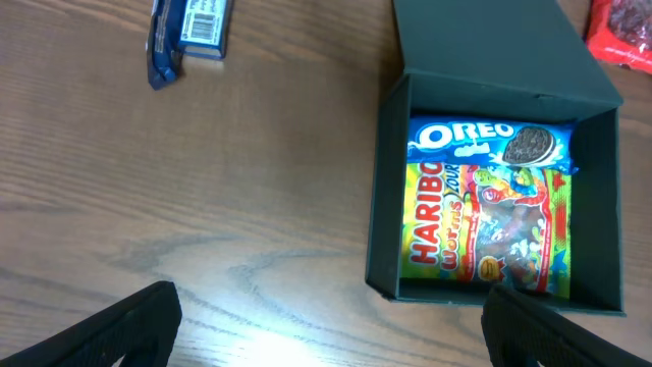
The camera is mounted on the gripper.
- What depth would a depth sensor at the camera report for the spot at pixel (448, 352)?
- It's 0.324m away.
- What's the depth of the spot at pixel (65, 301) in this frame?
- It's about 0.288m away.
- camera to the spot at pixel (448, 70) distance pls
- That's 0.274m.
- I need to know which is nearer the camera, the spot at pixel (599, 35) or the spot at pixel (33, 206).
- The spot at pixel (33, 206) is closest.
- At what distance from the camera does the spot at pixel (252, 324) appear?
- That's 0.305m.
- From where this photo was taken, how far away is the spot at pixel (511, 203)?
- Roughly 0.329m from the viewpoint.
